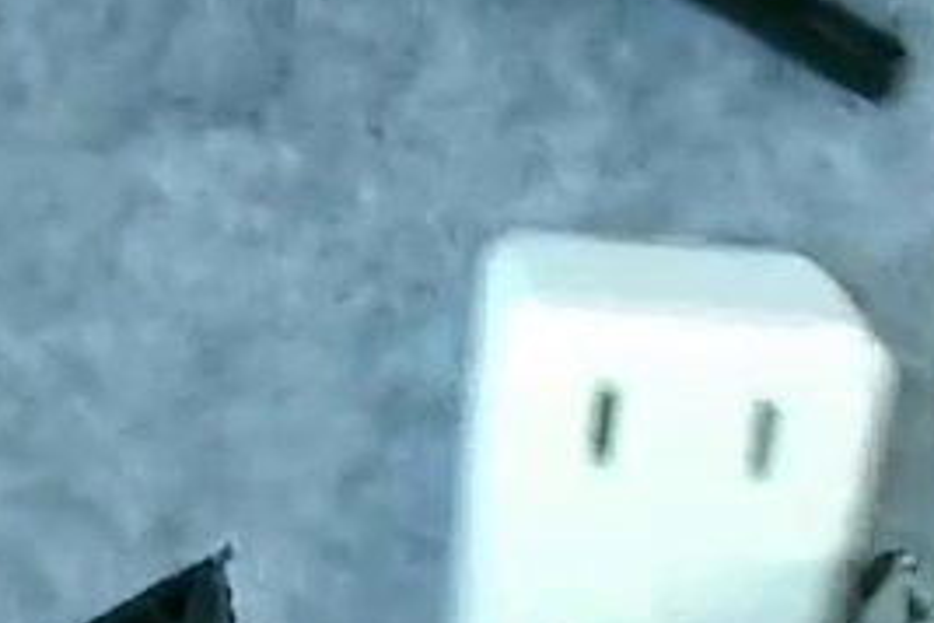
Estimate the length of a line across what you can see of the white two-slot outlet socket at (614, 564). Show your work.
Physical span ≈ 2.8 cm
Opposite edges: (456, 552), (836, 582)
Span in pixels = √((836 - 456)² + (582 - 552)²) = 381 px
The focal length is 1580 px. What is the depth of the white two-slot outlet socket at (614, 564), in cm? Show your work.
Distance from the camera = focal length × physical span / span in pixels = 1580 × 2.8 / 381 = 11.6 cm
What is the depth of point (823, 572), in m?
0.118
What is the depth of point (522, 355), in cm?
11.2
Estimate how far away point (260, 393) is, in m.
0.137
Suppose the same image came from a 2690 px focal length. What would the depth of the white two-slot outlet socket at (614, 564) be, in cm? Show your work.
Distance from the camera = focal length × physical span / span in pixels = 2690 × 2.8 / 381 = 19.8 cm
